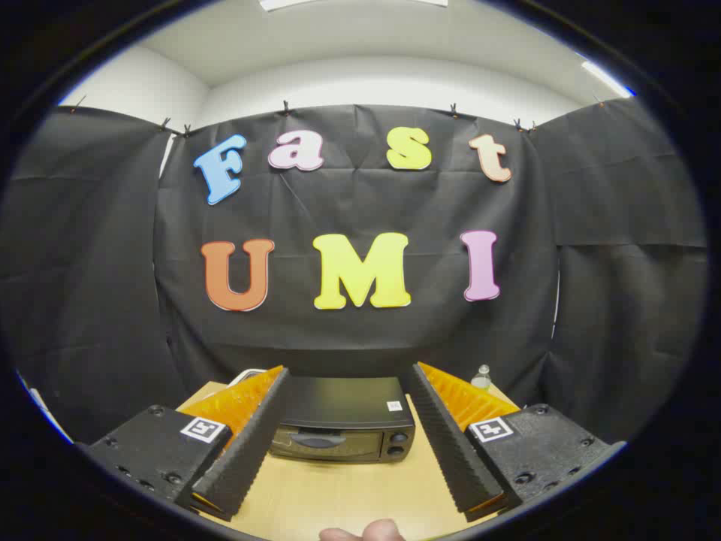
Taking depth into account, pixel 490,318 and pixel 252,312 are 94.7 centimeters apart.
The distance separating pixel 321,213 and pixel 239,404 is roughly 87.0 centimeters.
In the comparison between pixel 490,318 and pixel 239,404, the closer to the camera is pixel 239,404.
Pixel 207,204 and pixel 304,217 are 46.6 centimeters apart.
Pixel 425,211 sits 90.9 centimeters from the camera.
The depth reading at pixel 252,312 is 84.4 centimeters.
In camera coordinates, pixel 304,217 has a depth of 88.6 centimeters.
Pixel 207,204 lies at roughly 86.7 centimeters from the camera.
